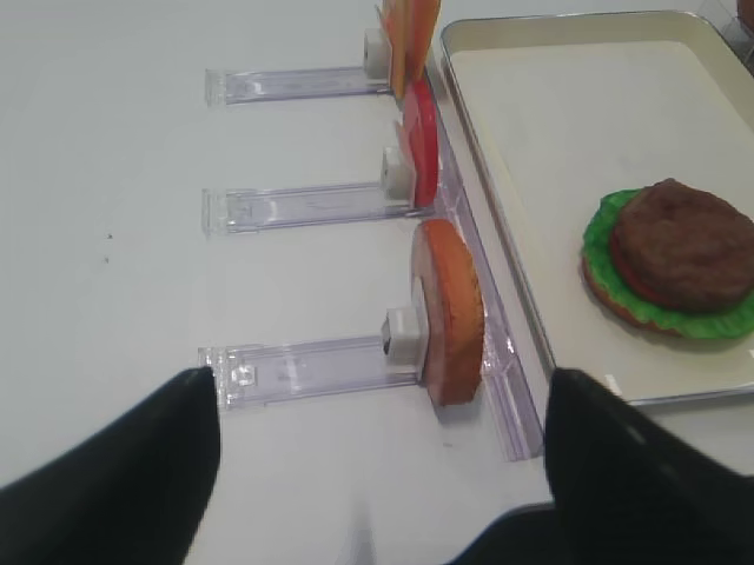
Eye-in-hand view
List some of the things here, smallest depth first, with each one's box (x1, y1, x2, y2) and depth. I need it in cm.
- brown toy burger patty: [611, 179, 754, 313], 34.8 cm
- red toy tomato slice: [609, 231, 676, 310], 35.4 cm
- red toy tomato slice: [403, 78, 439, 207], 35.7 cm
- orange toy cheese slice: [382, 0, 409, 100], 44.9 cm
- white tray: [443, 12, 754, 404], 47.8 cm

